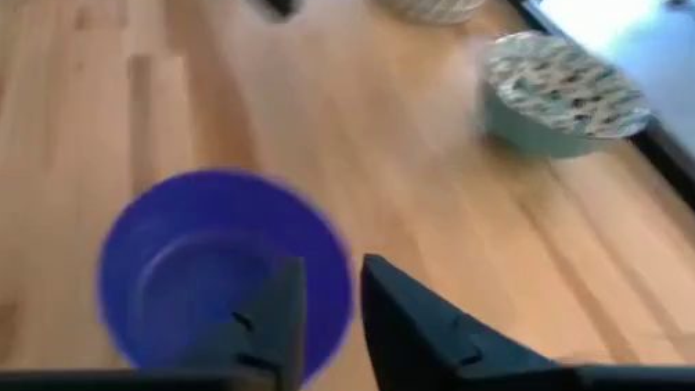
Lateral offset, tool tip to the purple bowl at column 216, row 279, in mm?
left 54

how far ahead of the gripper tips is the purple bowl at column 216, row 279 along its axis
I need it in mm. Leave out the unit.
127

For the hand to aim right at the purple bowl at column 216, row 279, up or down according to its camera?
down

